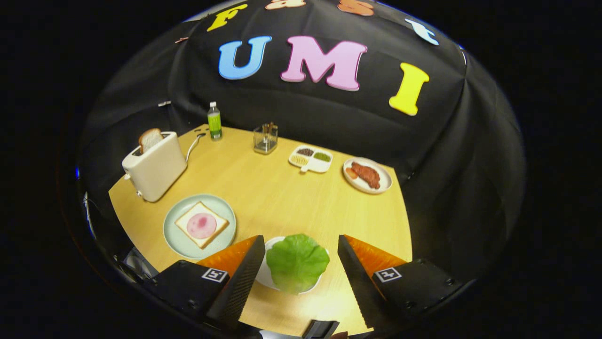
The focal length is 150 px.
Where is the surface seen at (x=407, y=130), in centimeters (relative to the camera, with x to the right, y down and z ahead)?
(48.8, -24.6, 58.9)

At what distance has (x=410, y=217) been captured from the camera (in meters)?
0.696

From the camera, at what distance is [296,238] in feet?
0.922

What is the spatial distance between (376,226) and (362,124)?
1.667 ft

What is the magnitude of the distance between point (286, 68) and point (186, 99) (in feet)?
2.468

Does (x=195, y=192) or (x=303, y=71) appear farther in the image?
(x=303, y=71)

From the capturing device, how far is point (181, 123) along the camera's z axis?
31.01 inches

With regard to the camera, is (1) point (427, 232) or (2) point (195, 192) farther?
(1) point (427, 232)

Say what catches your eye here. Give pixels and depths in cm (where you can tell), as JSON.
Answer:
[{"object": "small white plate", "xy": [263, 275], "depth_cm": 23.9}, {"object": "pale green plate", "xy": [175, 235]}, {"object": "cream toaster", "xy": [154, 165]}, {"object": "clear holder", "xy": [266, 138]}, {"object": "wooden table", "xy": [282, 193], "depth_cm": 45.1}, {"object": "green bottle", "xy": [215, 121], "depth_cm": 59.3}]

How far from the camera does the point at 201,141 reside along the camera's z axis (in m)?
0.636

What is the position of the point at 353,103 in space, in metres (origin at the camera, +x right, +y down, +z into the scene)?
(0.210, -0.360, 0.578)

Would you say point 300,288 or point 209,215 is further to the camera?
point 209,215

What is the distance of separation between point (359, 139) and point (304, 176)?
1.218 feet

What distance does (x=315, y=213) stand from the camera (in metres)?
0.396

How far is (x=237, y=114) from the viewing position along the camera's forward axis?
74.0 cm

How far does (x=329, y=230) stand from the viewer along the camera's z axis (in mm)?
351

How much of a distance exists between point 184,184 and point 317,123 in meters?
0.629

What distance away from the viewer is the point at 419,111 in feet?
1.654
